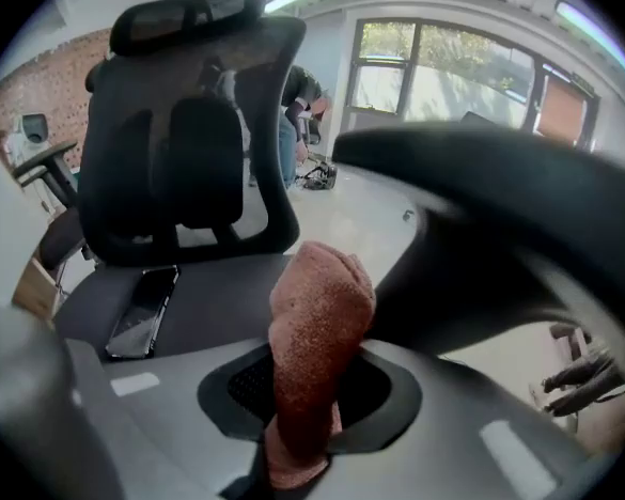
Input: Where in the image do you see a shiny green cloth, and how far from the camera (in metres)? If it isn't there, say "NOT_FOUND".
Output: NOT_FOUND
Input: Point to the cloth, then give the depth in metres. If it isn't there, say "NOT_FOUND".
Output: [317, 321], 0.065 m
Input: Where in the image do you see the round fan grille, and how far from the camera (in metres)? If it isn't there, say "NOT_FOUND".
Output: NOT_FOUND
